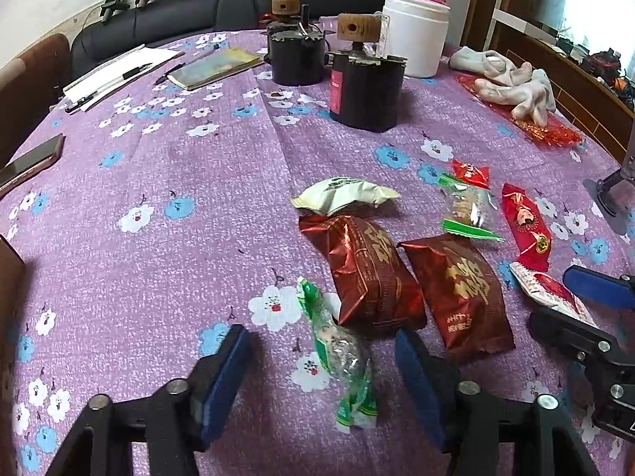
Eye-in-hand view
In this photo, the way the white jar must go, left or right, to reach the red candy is right.
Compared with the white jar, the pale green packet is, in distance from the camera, closer.
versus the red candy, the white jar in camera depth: farther
